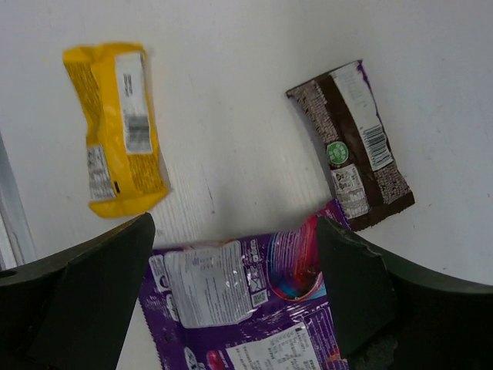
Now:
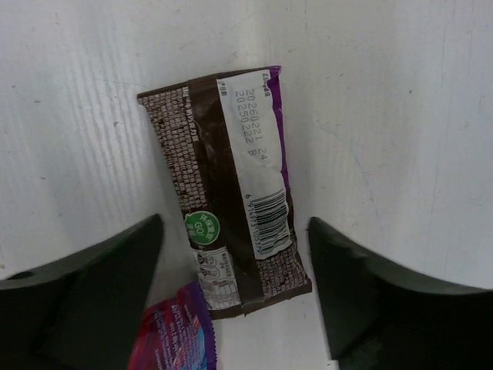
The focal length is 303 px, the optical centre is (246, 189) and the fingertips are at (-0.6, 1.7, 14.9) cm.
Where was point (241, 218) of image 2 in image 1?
[359, 143]
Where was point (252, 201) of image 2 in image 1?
[364, 131]
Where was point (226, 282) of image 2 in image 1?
[357, 190]
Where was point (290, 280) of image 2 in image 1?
[398, 186]
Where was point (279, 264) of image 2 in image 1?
[388, 173]
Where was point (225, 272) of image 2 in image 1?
[355, 182]
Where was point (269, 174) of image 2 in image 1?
[370, 114]
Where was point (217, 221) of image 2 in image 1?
[346, 146]
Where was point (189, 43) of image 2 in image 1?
[307, 62]
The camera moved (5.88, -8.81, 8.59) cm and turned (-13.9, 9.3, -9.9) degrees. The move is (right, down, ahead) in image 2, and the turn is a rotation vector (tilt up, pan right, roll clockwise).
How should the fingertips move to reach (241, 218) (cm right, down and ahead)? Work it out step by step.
Match in image 1: (359, 143)
Lens distortion: small
With the camera's turn undone = (359, 143) rotated by (13.9, -9.3, 9.9) degrees = (323, 85)
Shift in y = 85 − 218 = -133 px
Pixels from centre = 85 − 189 = -104 px
Depth = (focal length × move down − pixels from centre × move ahead) / shift = (303 × (-8.81) − (-104) × 8.59) / (-133) = (-2669.43 − (-893.36)) / (-133) = -1776.07 / (-133) = 13.4 cm
Right of the camera = (x − centre x) × depth / focal length = (241 − 246) × 13.4 / 303 = -0.2 cm
Down from the camera = (y − centre y) × depth / focal length = (218 − 189) × 13.4 / 303 = 1.3 cm
From the fingertips = (right, down, depth) − fingertips = (-0.2, 1.3, 13.4) − (-0.6, 1.7, 14.9) = (0.4, -0.4, -1.5) cm
If I closed now, would that point be between the fingertips? maybe
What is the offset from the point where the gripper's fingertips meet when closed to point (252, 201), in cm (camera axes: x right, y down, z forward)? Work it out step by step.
Match in image 1: (364, 131)
Lens distortion: small
With the camera's turn undone = (364, 131) rotated by (13.9, -9.3, 9.9) degrees = (331, 73)
Shift in y = 73 − 201 = -128 px
Pixels from centre = 73 − 189 = -116 px
Depth = (focal length × move down − pixels from centre × move ahead) / shift = (303 × (-8.81) − (-116) × 8.59) / (-128) = (-2669.43 − (-996.44)) / (-128) = -1672.99 / (-128) = 13.1 cm
Right of the camera = (x − centre x) × depth / focal length = (252 − 246) × 13.1 / 303 = 0.3 cm
Down from the camera = (y − centre y) × depth / focal length = (201 − 189) × 13.1 / 303 = 0.5 cm
From the fingertips = (right, down, depth) − fingertips = (0.3, 0.5, 13.1) − (-0.6, 1.7, 14.9) = (0.9, -1.2, -1.8) cm
If I closed now, would that point be between the fingertips? no
